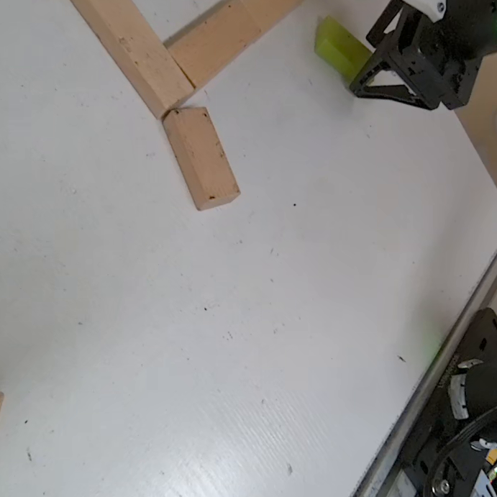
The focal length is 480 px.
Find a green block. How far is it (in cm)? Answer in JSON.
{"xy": [342, 49], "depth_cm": 41.4}
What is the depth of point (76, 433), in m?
0.237
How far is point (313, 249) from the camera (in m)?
0.358
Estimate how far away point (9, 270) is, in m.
0.237
